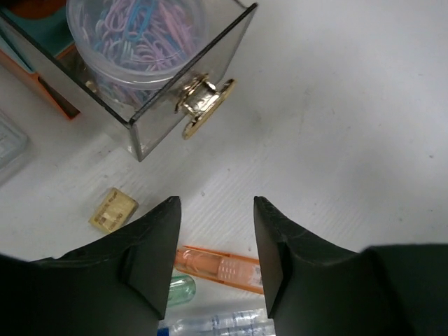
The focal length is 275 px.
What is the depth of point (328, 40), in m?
0.309
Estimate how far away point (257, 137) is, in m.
0.265
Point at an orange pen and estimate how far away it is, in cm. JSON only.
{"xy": [220, 267], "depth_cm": 22.2}
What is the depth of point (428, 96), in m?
0.329
